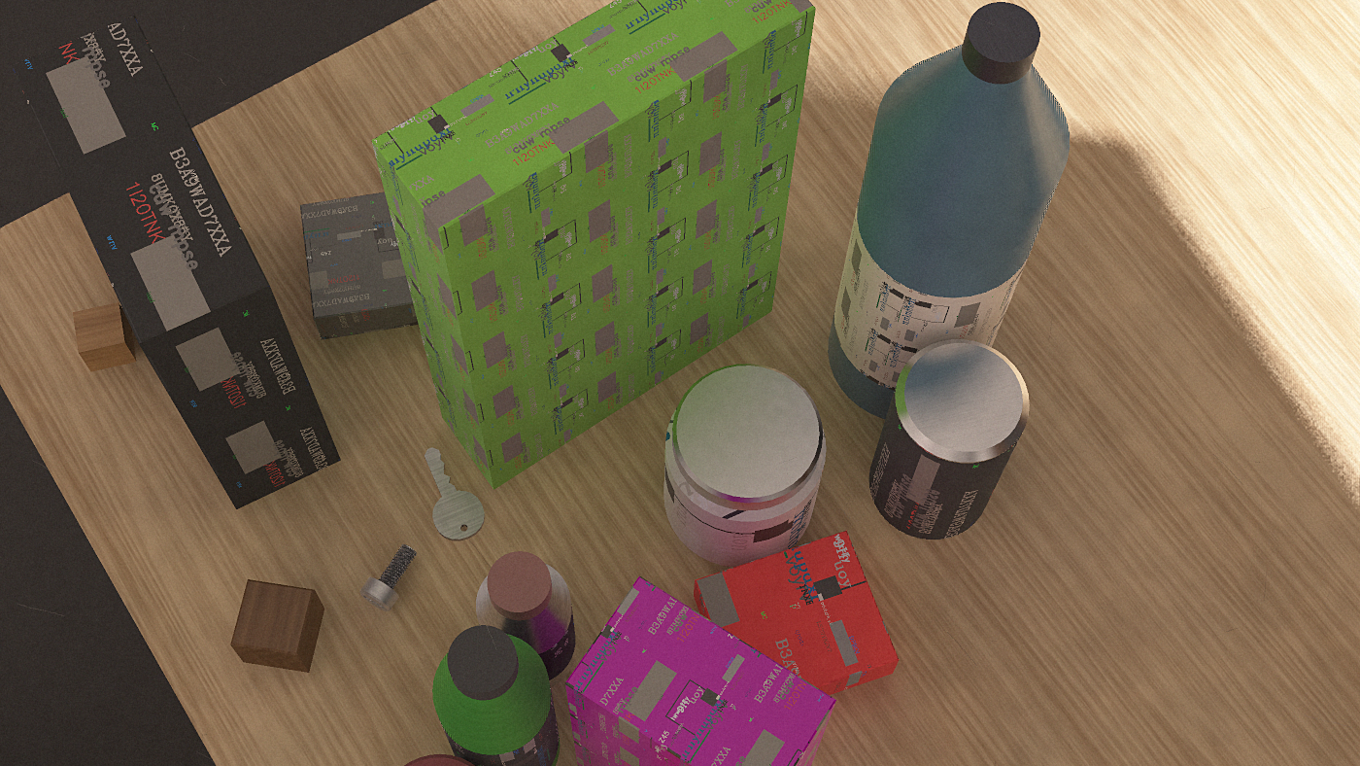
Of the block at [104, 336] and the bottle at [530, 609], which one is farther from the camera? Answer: the block
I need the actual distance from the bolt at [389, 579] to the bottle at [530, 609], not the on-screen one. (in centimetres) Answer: ~13.9 centimetres
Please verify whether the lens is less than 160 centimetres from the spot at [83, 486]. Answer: yes
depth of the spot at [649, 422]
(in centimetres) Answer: ~101.7 centimetres
